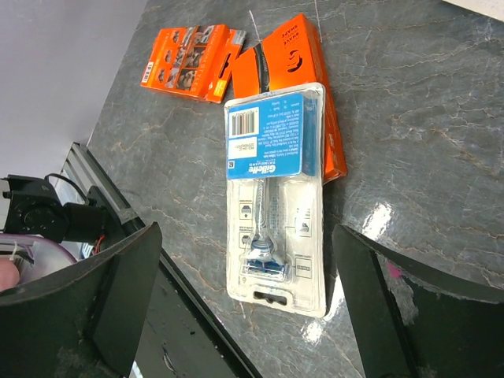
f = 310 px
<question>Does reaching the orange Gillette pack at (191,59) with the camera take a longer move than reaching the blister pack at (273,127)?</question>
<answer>yes</answer>
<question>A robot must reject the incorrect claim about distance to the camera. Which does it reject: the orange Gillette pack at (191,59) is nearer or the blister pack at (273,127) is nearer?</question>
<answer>the orange Gillette pack is nearer</answer>
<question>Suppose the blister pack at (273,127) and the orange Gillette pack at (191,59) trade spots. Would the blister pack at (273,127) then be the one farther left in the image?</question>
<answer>yes</answer>
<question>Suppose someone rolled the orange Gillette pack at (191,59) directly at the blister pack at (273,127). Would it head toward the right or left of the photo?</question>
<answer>right</answer>
